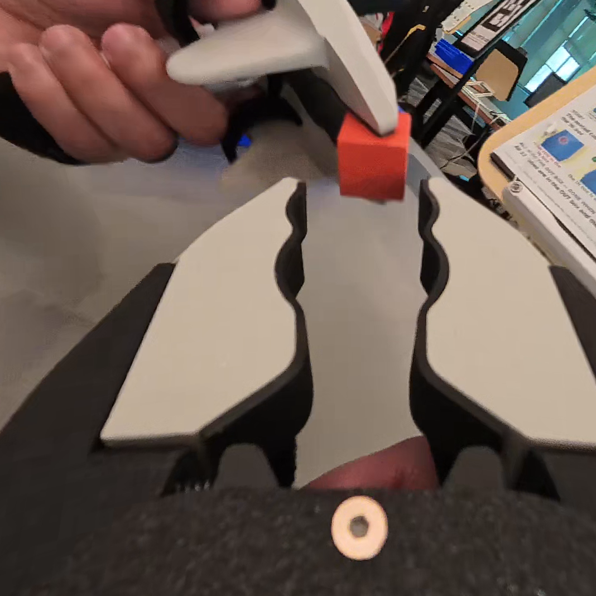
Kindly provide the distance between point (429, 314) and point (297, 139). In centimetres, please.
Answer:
Roughly 12.1 centimetres.
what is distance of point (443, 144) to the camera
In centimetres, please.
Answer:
Roughly 385.5 centimetres.
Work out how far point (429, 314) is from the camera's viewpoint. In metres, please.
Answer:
Roughly 0.081 metres.
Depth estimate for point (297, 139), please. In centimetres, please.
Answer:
Roughly 17.8 centimetres.
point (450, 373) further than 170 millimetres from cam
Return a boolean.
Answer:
False
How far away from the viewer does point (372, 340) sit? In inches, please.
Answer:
Roughly 14.2 inches.
